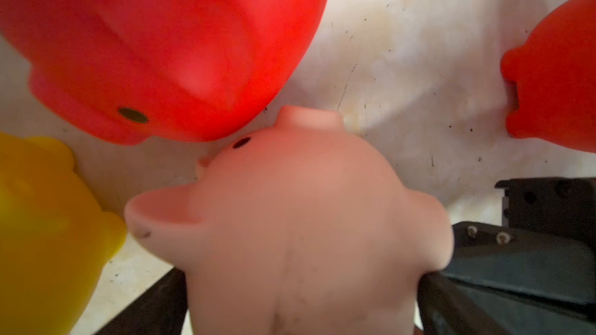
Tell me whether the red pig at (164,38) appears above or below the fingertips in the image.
Above
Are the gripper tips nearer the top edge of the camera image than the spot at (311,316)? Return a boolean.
True
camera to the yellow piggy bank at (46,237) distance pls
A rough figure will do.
About 3 in
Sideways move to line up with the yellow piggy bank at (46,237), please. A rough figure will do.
Left by 3 in
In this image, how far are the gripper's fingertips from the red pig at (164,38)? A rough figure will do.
About 4 in
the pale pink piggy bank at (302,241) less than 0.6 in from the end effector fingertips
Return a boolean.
False
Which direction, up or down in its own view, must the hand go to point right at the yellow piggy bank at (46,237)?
Up
